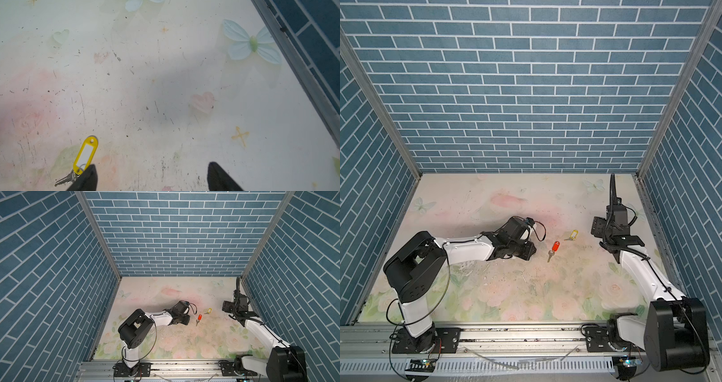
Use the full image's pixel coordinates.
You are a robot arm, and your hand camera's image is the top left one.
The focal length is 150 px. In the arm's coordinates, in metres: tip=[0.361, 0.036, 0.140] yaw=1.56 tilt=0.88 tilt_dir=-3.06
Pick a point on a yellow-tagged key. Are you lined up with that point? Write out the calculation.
Yellow-tagged key: at (85, 153)
Spot straight below the gripper: (159, 162)
Error right in the image ≈ -0.108 m
Error up in the image ≈ 0.012 m
Image right, in the arm's axes = (cos(yaw), sin(yaw)) = (cos(1.56), sin(1.56)) = (0.011, 1.000)
Image up, in the arm's axes = (-sin(yaw), cos(yaw)) = (-1.000, 0.011)
Move = error right * image right + error up * image up = -0.108 * (0.011, 1.000) + 0.012 * (-1.000, 0.011) = (-0.013, -0.108) m
Target = tip + move = (0.361, 0.036) + (-0.013, -0.108) = (0.348, -0.072) m
Distance to move = sqrt((-0.013)^2 + (-0.108)^2) = 0.109 m
Lined up (within 0.02 m)? 0.109 >= 0.02, so no
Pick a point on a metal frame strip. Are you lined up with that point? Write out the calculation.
Metal frame strip: at (303, 65)
Spot straight below the gripper: (159, 162)
Error right in the image ≈ 0.287 m
Error up in the image ≈ 0.159 m
Image right, in the arm's axes = (cos(yaw), sin(yaw)) = (cos(1.56), sin(1.56)) = (0.011, 1.000)
Image up, in the arm's axes = (-sin(yaw), cos(yaw)) = (-1.000, 0.011)
Move = error right * image right + error up * image up = 0.287 * (0.011, 1.000) + 0.159 * (-1.000, 0.011) = (-0.156, 0.289) m
Target = tip + move = (0.361, 0.036) + (-0.156, 0.289) = (0.205, 0.325) m
Distance to move = sqrt((-0.156)^2 + 0.289^2) = 0.328 m
Lined up (within 0.02 m)? 0.328 >= 0.02, so no
